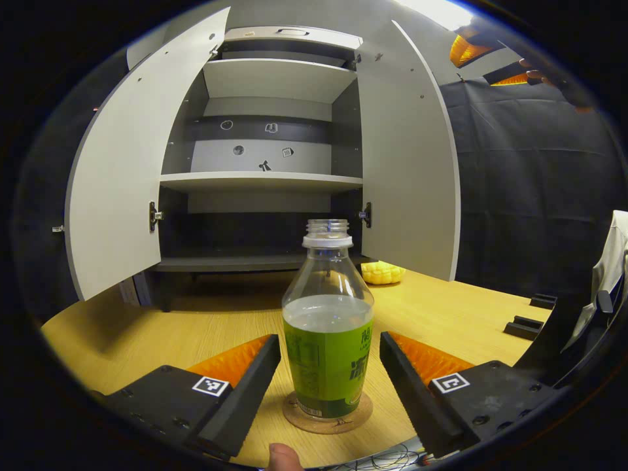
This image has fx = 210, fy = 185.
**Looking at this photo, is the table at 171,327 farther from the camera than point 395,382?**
yes

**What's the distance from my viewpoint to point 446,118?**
0.220 metres

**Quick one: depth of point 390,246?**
0.374 metres

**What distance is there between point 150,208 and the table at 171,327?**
0.275 metres

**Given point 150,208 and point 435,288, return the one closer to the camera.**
point 150,208

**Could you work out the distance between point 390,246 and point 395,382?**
0.310 metres

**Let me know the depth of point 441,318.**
0.373 metres

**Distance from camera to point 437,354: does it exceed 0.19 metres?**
no

